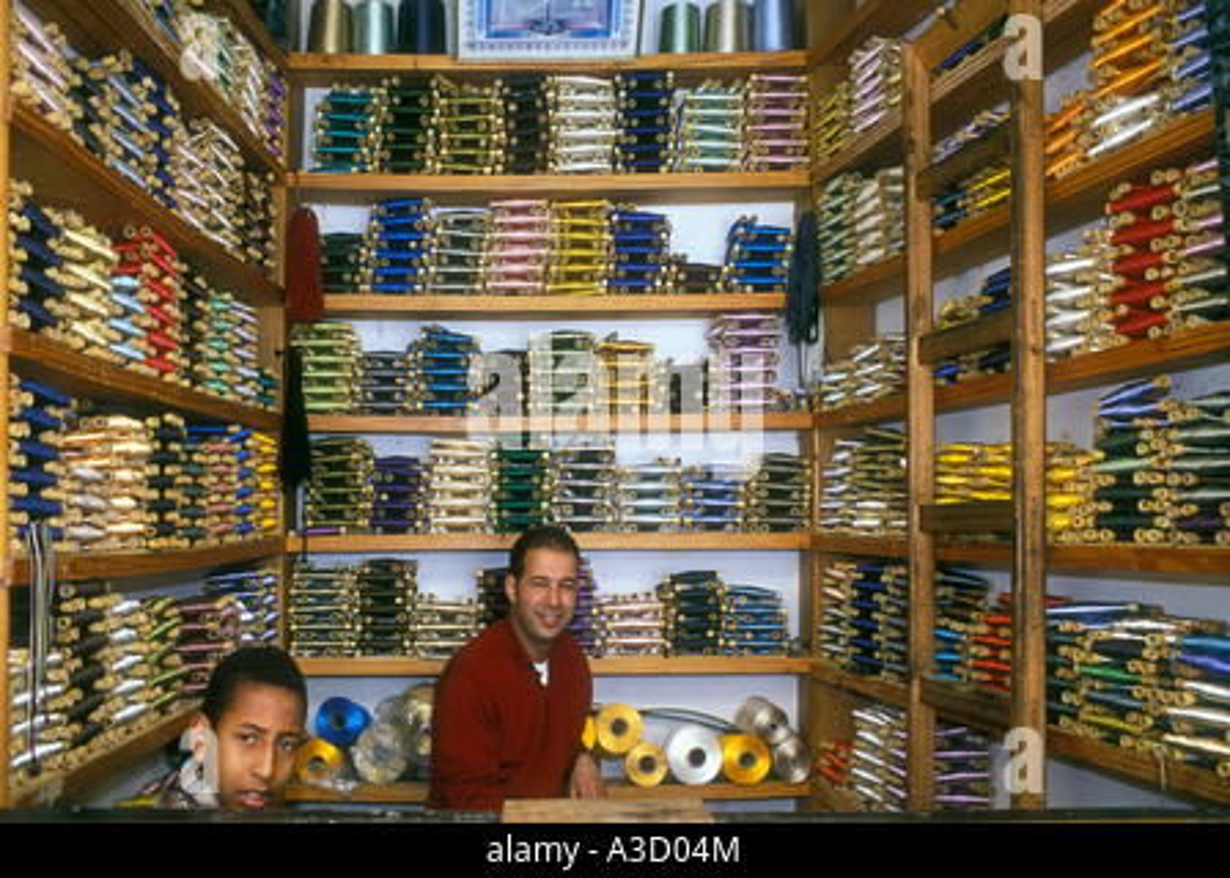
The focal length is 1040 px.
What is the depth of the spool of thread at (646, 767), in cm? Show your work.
Endpoints: (646, 741), (646, 787)
Actual size ~ 22.9 cm
Size in the image = 787 - 741 = 46 px
Depth = focal length * actual size / size in the image = 1040 * 22.9 / 46 = 517.7 cm
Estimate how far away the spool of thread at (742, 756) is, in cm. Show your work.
Endpoints: (745, 733), (745, 786)
Actual size ~ 26.3 cm
Size in the image = 786 - 733 = 53 px
Depth = focal length * actual size / size in the image = 1040 * 26.3 / 53 = 516.1 cm
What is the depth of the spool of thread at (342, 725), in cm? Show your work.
Endpoints: (318, 707), (363, 732)
Actual size ~ 26.4 cm
Size in the image = sqrt((363 - 318)**2 + (732 - 707)**2) = 51 px
Depth = focal length * actual size / size in the image = 1040 * 26.4 / 51 = 538.4 cm
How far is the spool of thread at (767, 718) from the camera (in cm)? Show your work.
Endpoints: (738, 706), (792, 733)
Actual size ~ 31.0 cm
Size in the image = sqrt((792 - 738)**2 + (733 - 706)**2) = 60 px
Depth = focal length * actual size / size in the image = 1040 * 31.0 / 60 = 537.3 cm
